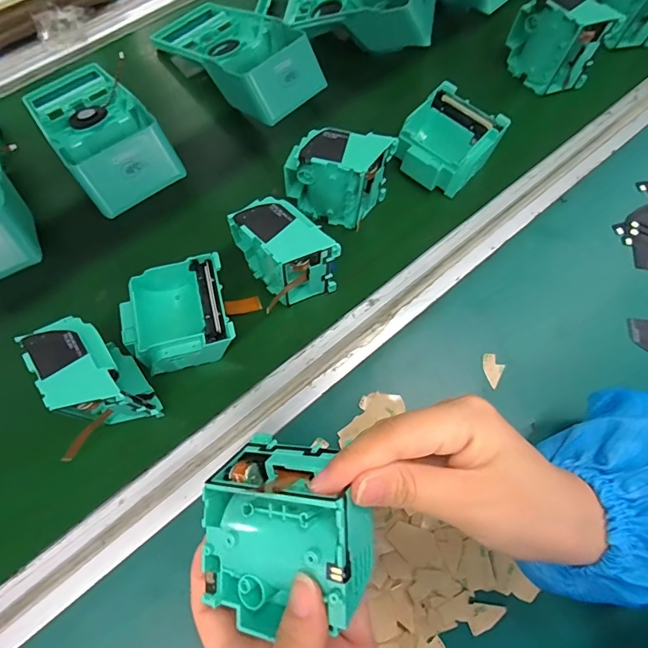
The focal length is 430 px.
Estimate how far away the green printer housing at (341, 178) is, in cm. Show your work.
Endpoints: (284, 177), (385, 177)
Physical span ≈ 8.4 cm
Apparent span = 385 − 284 = 101 px
Distance from the camera = focal length × physical span / apparent span = 430 × 8.4 / 101 = 35.8 cm
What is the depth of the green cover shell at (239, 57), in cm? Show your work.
Endpoints: (190, 11), (308, 100)
Physical span ≈ 14.5 cm
Apparent span = √((308 − 190)² + (100 − 11)²) = 148 px
Distance from the camera = focal length × physical span / apparent span = 430 × 14.5 / 148 = 42.1 cm
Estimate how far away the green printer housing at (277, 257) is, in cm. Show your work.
Endpoints: (261, 199), (317, 295)
Physical span ≈ 8.6 cm
Apparent span = √((317 − 261)² + (295 − 199)²) = 111 px
Distance from the camera = focal length × physical span / apparent span = 430 × 8.6 / 111 = 33.3 cm
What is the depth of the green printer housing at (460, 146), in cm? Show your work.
Endpoints: (469, 101), (417, 183)
Physical span ≈ 8.9 cm
Apparent span = √((469 − 417)² + (183 − 101)²) = 97 px
Distance from the camera = focal length × physical span / apparent span = 430 × 8.9 / 97 = 39.5 cm
